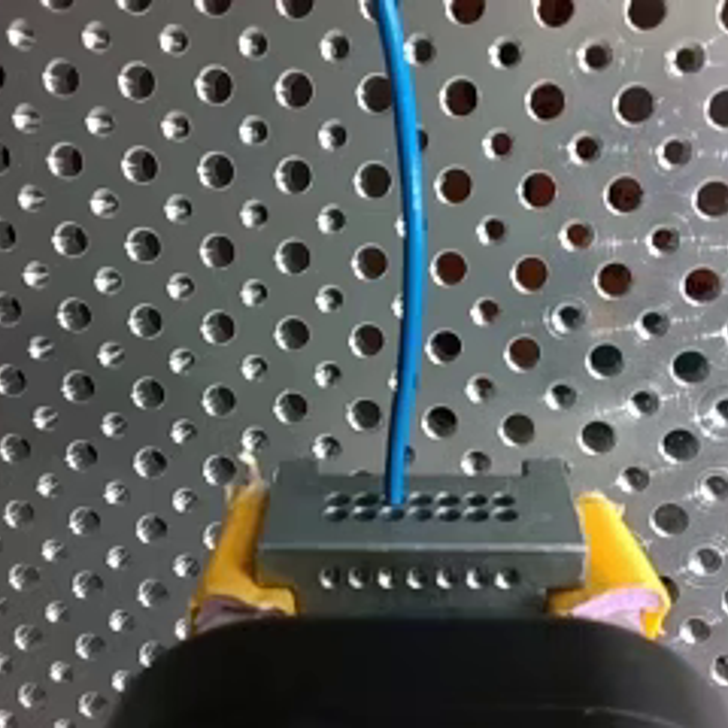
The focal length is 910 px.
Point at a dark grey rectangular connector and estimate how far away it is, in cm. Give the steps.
Location: (462, 553)
Opposite edges: (262, 538), (580, 538)
Span in pixels = 580 − 262 = 318 px
Physical span ≈ 4.2 cm
Depth = focal length × physical span / span in pixels = 910 × 4.2 / 318 = 12.0 cm
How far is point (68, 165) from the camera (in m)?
0.241
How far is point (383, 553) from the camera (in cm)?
11.9
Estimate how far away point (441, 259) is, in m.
0.231
